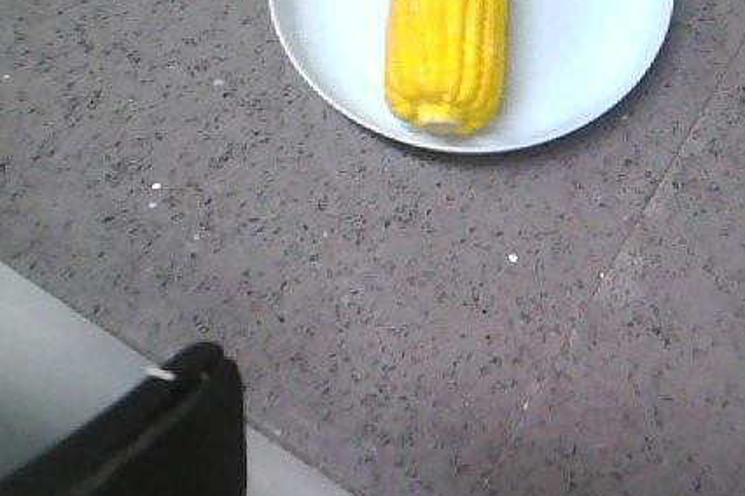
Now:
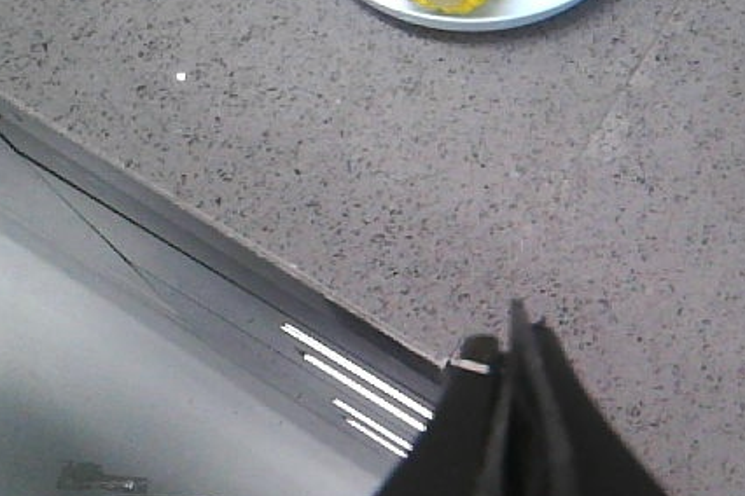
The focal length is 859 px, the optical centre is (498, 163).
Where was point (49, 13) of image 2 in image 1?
[6, 127]
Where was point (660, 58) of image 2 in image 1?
[677, 184]
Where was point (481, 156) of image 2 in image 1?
[482, 300]
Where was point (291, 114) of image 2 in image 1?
[274, 249]
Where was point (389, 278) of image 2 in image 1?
[381, 447]
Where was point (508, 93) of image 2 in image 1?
[511, 225]
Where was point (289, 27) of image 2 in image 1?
[271, 144]
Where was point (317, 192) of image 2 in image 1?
[302, 344]
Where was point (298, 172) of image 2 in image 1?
[281, 319]
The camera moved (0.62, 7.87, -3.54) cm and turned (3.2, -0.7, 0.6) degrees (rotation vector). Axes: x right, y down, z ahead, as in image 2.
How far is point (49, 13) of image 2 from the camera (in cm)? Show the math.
Same point in image 1: (6, 127)
Lens distortion: small
Without the rotation = (6, 127) rotated by (-3.2, 0.7, -0.6) degrees = (20, 180)
Shift in y = 180 - 13 = 167 px
Pixels from centre = 180 - 163 = 17 px
Depth = (focal length × move down - pixels from centre × move ahead) / shift = (859 × 7.87 - 17 × (-3.54)) / 167 = (6760.33 - (-60.18)) / 167 = 6820.51 / 167 = 40.8 cm
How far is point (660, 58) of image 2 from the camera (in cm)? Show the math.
Same point in image 1: (677, 184)
Lens distortion: small
Without the rotation = (677, 184) rotated by (-3.2, 0.7, -0.6) degrees = (689, 230)
Shift in y = 230 - 58 = 172 px
Pixels from centre = 230 - 163 = 67 px
Depth = (focal length × move down - pixels from centre × move ahead) / shift = (859 × 7.87 - 67 × (-3.54)) / 172 = (6760.33 - (-237.18)) / 172 = 6997.51 / 172 = 40.7 cm
